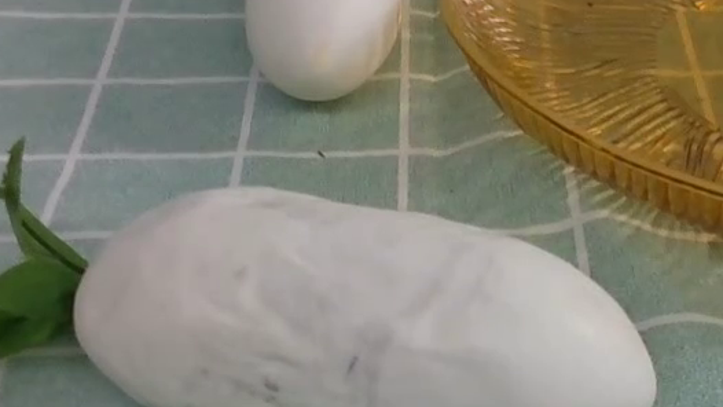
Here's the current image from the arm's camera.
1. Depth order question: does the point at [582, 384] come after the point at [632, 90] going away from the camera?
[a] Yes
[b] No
b
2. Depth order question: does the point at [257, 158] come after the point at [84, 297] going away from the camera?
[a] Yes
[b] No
a
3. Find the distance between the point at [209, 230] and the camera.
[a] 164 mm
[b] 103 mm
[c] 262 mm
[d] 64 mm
c
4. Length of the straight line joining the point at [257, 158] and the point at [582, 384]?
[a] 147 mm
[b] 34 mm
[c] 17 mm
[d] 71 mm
a
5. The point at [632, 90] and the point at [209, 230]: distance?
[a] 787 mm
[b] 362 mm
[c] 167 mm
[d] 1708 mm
c
